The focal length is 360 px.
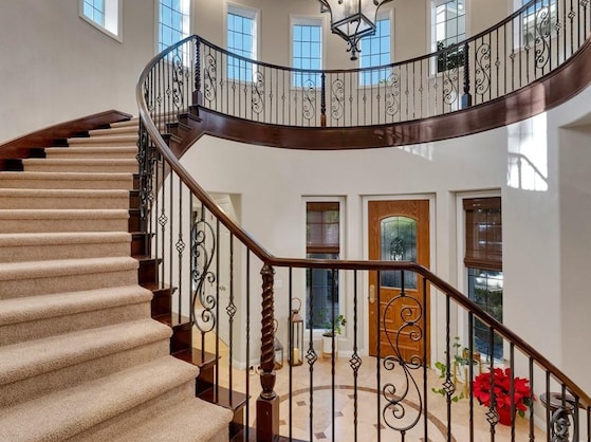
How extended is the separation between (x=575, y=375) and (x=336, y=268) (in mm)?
2645

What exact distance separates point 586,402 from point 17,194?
3.68 meters

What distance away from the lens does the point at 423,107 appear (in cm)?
598

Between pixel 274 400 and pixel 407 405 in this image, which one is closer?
pixel 274 400

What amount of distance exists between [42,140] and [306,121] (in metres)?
4.14

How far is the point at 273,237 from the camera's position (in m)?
5.16

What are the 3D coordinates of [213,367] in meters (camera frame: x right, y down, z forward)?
(-0.46, 0.82, 2.04)

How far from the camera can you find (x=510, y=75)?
5.20m

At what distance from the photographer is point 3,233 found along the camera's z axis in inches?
91.6

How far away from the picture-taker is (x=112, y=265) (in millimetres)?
2145

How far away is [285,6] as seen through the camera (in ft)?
21.1

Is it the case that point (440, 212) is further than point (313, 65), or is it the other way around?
point (313, 65)

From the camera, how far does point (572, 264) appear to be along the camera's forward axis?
123 inches

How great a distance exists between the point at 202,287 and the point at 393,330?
3786mm

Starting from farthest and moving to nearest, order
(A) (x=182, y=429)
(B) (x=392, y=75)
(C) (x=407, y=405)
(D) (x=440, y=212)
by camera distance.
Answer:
1. (B) (x=392, y=75)
2. (D) (x=440, y=212)
3. (C) (x=407, y=405)
4. (A) (x=182, y=429)

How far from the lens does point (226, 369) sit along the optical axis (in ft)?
15.6

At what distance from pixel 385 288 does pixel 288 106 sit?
3589mm

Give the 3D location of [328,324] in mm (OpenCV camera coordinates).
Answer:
(486, 1540, 5513)

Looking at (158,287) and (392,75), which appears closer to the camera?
(158,287)

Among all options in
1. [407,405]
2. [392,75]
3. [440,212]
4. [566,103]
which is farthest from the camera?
[392,75]

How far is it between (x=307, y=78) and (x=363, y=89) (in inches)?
41.4

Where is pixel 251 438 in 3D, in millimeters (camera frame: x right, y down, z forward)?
(-225, 1091, 1855)

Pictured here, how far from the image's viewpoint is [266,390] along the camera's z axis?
186cm
